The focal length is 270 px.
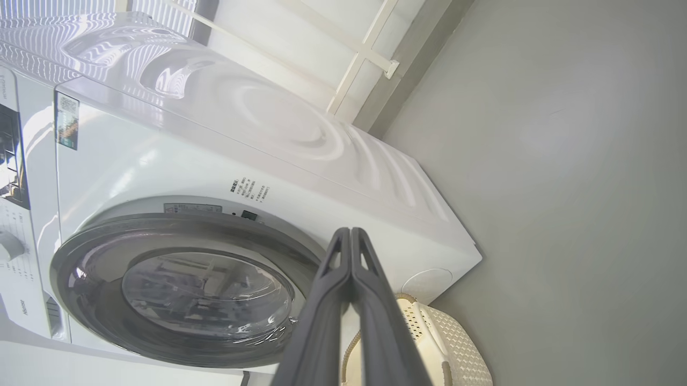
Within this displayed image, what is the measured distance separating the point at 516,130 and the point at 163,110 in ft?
2.28

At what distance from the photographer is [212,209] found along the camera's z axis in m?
0.38

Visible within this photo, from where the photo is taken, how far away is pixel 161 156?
1.078ft

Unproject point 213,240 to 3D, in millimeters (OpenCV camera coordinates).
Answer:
(-185, 37, 375)

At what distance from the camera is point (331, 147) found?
574mm

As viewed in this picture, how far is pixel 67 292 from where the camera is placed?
0.39 metres

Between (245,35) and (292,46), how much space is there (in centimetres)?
20.0

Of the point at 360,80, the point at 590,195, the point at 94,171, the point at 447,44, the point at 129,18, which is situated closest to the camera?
the point at 94,171

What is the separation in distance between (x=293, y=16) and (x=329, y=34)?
0.519ft

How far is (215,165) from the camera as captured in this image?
13.59 inches

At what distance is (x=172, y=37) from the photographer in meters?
0.57

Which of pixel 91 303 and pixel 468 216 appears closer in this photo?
pixel 91 303

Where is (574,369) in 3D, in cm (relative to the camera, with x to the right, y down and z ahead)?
(33.2, 22.2, 35.7)

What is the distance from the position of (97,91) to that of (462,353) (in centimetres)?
67.2

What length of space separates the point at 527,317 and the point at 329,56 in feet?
3.94

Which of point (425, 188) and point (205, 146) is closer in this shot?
point (205, 146)

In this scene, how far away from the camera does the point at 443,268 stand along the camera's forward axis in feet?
1.72

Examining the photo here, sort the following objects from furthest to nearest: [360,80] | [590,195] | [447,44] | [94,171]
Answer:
[360,80], [447,44], [590,195], [94,171]

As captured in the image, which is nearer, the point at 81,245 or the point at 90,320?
the point at 81,245

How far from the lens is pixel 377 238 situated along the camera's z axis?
1.483 feet

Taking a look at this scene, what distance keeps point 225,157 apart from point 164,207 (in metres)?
0.11

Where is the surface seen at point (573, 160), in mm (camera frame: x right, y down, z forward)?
(420, -99, 462)

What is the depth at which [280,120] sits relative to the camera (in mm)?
537
